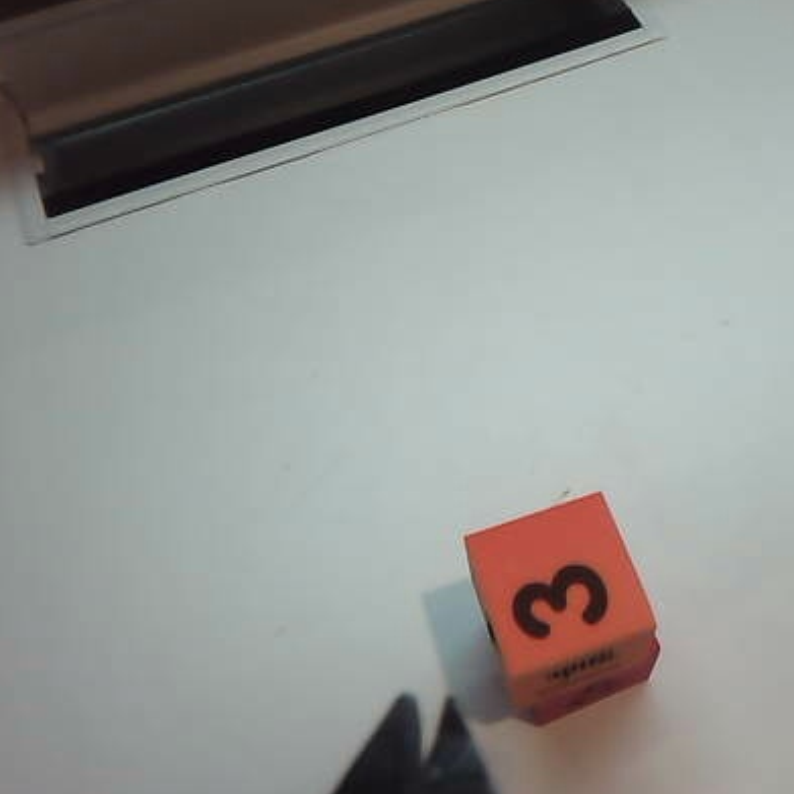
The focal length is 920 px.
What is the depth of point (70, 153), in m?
0.543
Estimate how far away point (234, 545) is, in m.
0.418
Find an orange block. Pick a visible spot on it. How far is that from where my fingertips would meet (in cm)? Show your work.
Where the fingertips would meet: pixel (428, 733), depth ≈ 9.5 cm
Orange block: pixel (557, 585), depth ≈ 30.4 cm
Ahead = object depth - fingertip depth = 30.4 - 9.5 = 20.9 cm
Right of the fingertips ≈ 2.2 cm
Down from the fingertips ≈ 3.5 cm
Distance = √(ahead² + right² + down²) = √(20.9² + 2.2² + 3.5²) = 21.3 cm
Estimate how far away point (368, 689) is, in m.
0.385
